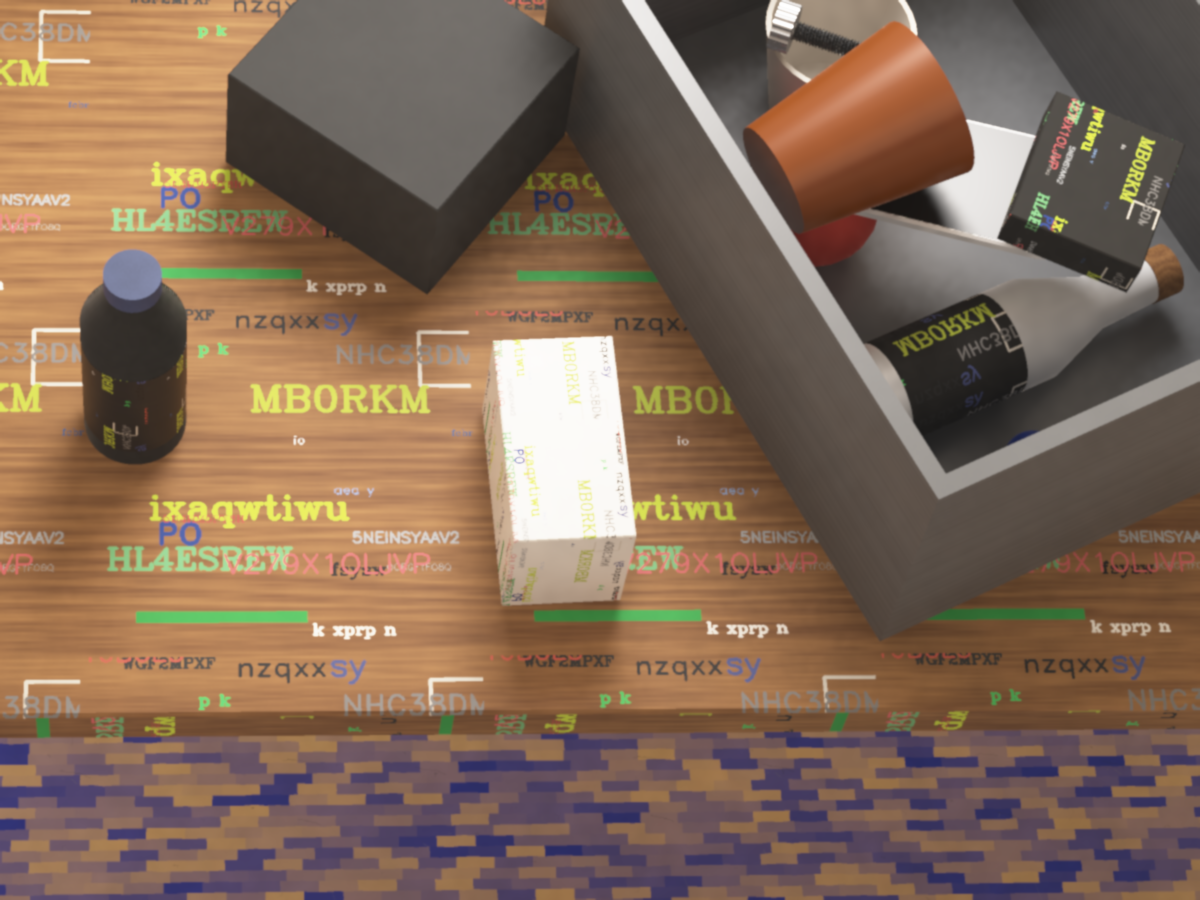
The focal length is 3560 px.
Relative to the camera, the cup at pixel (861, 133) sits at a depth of 1.9 metres.
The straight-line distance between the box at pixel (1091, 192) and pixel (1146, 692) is 0.3 metres.
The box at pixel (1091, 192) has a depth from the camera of 1.9 metres.
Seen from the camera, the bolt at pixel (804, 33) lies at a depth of 2.0 metres.
